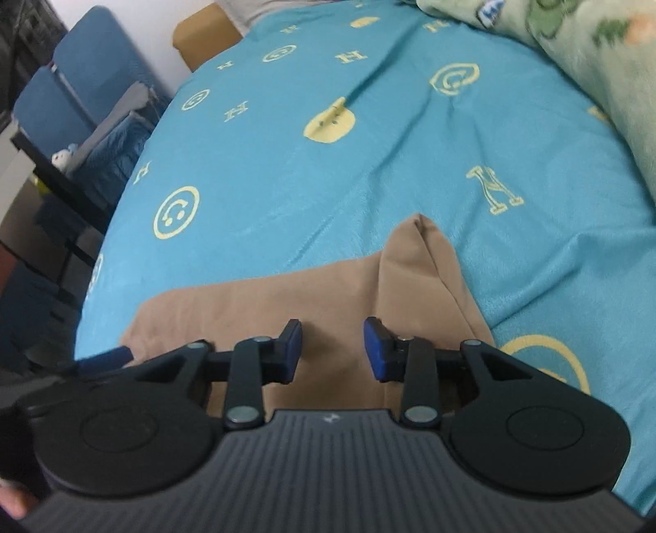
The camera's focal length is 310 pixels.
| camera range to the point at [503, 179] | 205 mm |
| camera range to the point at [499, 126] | 237 mm |
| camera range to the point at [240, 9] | 660 mm |
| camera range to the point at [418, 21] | 418 mm |
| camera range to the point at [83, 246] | 1119 mm |
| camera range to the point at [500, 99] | 253 mm |
